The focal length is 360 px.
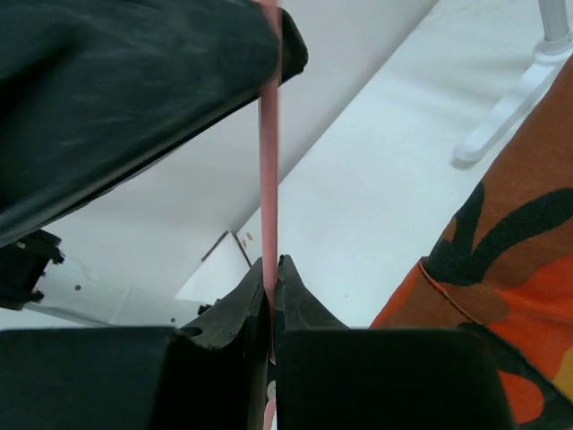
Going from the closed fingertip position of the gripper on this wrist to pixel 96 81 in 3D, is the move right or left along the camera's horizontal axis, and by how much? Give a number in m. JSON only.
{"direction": "left", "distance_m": 0.028}

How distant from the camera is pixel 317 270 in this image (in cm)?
58.4

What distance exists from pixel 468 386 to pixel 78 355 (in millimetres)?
35

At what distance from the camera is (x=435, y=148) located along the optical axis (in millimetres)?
532

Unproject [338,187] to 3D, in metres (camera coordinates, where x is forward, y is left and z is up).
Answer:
(0.639, -0.091, 0.054)

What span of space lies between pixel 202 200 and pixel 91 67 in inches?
27.57

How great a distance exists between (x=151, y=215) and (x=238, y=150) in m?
0.221

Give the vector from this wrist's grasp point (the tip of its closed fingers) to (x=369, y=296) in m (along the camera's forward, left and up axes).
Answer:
(0.347, -0.119, -0.092)

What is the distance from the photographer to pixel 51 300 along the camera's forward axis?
0.391m

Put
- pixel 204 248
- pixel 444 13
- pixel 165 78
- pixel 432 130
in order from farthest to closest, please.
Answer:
pixel 204 248, pixel 444 13, pixel 432 130, pixel 165 78

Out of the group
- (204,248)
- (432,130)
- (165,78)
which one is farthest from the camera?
(204,248)

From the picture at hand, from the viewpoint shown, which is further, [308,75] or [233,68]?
[308,75]

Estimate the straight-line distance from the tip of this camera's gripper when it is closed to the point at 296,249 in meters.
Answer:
0.493

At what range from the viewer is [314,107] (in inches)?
28.71

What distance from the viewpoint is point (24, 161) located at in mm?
64

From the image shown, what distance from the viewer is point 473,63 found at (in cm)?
55.8

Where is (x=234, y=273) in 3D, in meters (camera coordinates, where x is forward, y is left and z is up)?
(0.728, 0.111, -0.115)

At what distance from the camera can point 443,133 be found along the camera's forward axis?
1.751 feet

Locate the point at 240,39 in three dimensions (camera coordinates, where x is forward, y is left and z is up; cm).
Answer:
(6.2, 0.8, 3.1)

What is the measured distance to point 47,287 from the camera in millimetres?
389

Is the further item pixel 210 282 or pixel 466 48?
pixel 210 282

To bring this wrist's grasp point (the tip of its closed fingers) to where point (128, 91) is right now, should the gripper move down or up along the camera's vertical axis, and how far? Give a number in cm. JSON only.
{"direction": "up", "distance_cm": 4.1}

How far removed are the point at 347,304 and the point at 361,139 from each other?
0.310m

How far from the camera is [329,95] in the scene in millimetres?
729

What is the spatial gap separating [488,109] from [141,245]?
2.224ft

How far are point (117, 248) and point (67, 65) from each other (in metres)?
0.745

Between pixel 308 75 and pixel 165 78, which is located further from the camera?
pixel 308 75
